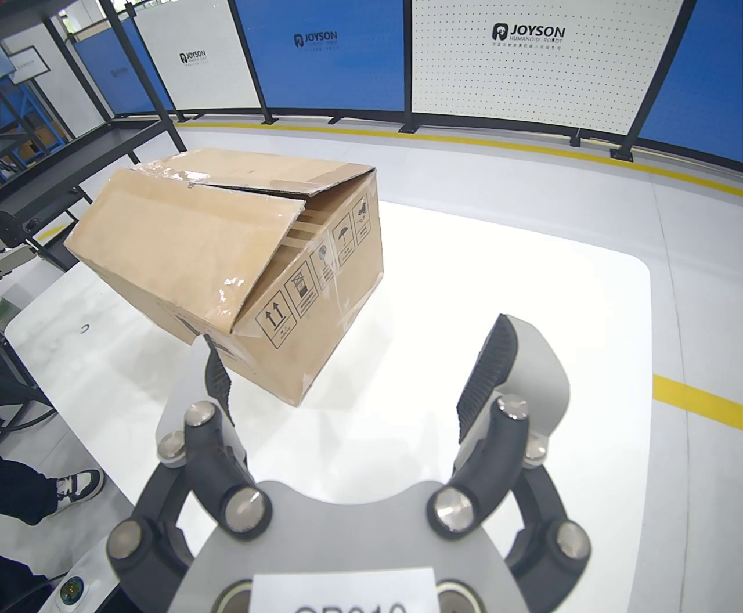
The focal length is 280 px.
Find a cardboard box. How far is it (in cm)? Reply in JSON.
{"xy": [262, 252], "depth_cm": 22.4}
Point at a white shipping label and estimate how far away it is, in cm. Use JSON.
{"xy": [408, 590], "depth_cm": 4.6}
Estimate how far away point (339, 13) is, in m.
1.862
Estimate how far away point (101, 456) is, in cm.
32.2
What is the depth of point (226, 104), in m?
2.834
